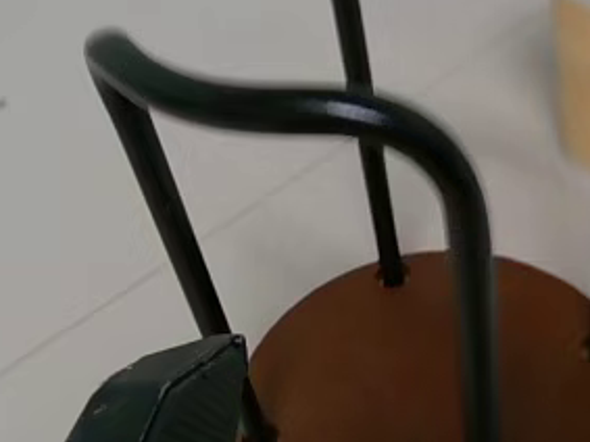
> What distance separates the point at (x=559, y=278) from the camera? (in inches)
8.7 in
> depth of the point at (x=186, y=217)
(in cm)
14.8 cm
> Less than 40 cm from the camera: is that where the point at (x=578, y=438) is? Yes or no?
yes
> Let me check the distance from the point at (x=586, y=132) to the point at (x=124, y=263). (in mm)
155 mm
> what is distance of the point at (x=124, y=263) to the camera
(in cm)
27.6 cm
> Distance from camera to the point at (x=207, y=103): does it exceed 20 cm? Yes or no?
no
